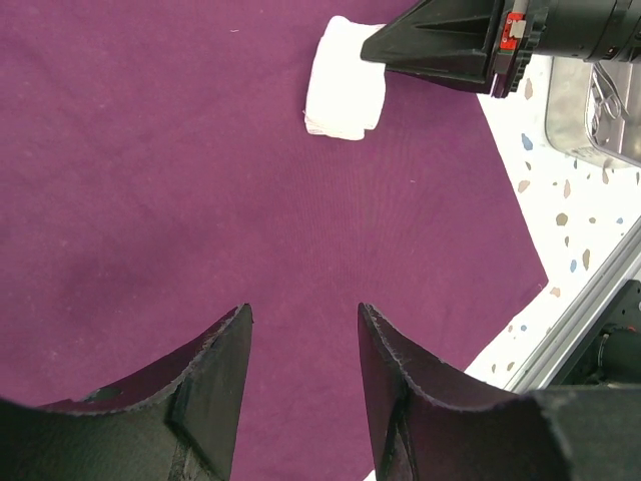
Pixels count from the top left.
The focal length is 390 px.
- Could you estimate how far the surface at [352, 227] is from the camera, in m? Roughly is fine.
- 0.30 meters
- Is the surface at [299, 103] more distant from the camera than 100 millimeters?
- yep
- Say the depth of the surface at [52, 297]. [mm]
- 218 millimeters
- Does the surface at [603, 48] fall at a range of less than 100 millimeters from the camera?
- nope
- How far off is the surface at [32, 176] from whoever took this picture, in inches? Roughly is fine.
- 8 inches
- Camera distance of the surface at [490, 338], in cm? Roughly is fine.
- 38 centimeters
